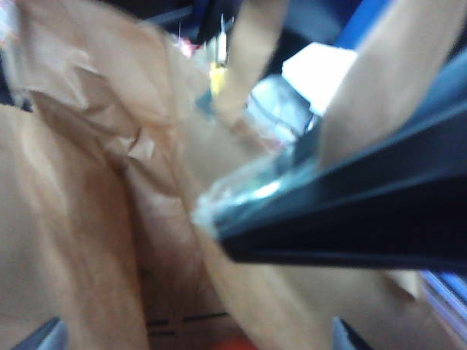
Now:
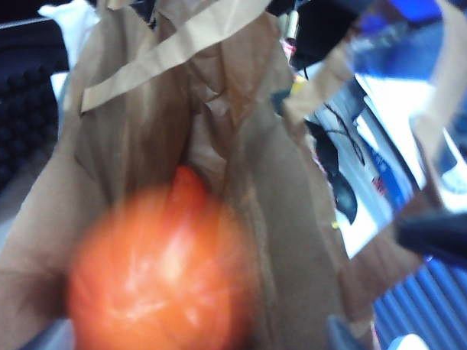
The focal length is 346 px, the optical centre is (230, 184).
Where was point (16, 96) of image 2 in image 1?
out of view
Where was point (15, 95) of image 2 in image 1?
out of view
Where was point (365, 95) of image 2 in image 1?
[309, 102]
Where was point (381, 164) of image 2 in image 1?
hidden
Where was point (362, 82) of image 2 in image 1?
[303, 91]
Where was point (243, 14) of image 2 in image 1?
[96, 32]
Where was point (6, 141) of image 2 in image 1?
out of view
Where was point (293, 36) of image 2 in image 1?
[221, 59]
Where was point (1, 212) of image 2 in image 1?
out of view
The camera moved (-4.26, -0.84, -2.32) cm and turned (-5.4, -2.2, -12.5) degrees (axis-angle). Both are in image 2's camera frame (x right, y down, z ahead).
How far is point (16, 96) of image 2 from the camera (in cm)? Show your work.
Match in image 1: out of view, so can't triangulate
Depth ≈ 39.4 cm
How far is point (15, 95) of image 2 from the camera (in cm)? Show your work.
Match in image 1: out of view, so can't triangulate
Depth ≈ 39.4 cm
